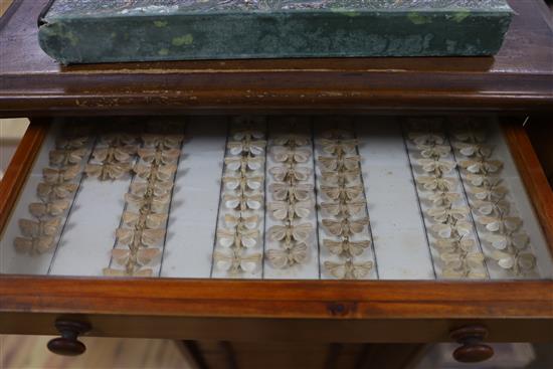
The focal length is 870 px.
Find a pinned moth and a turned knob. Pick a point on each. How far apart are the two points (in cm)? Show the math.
Pinned moth: pixel (235, 260), depth ≈ 65.1 cm
Turned knob: pixel (472, 344), depth ≈ 61.0 cm
Gap in the image plane ≈ 17.7 cm
Depth gap = 65.1 - 61.0 = 4.1 cm
Total distance = √(gap in the image plane² + depth gap²) = √(17.7² + 4.1²) = 18.2 cm
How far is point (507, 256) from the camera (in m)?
0.652
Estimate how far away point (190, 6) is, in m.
0.678
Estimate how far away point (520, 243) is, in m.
0.657
